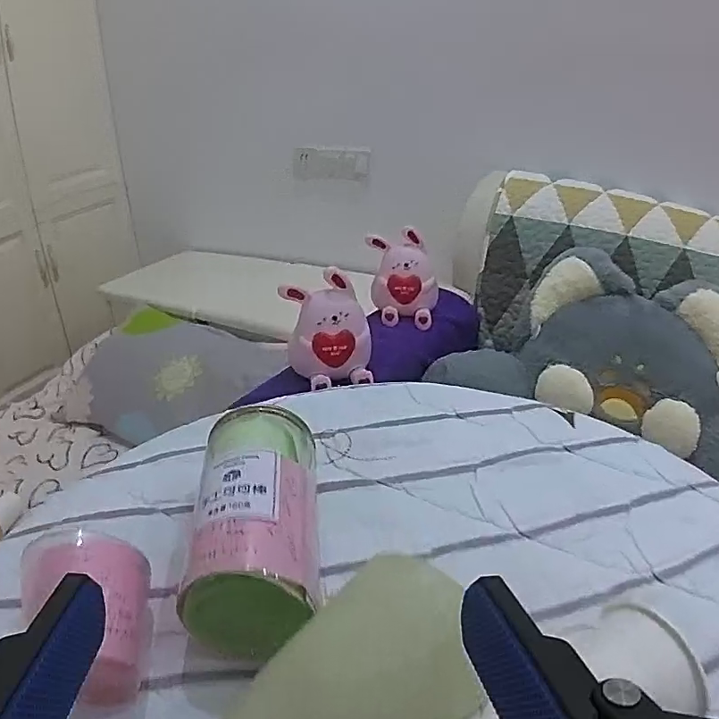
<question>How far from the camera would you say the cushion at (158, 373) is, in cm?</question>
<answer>Maybe 116.0 cm.</answer>
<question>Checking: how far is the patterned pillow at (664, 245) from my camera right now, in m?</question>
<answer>Roughly 0.733 m.</answer>
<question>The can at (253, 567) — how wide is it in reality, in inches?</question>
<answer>I'd put it at 2.4 in.</answer>
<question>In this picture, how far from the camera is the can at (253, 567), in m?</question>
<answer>It's 0.230 m away.</answer>
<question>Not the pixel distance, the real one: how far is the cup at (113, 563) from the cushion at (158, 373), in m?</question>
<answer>Roughly 0.947 m in a straight line.</answer>
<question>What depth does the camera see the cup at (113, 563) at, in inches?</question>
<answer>I'd say 9.9 in.</answer>
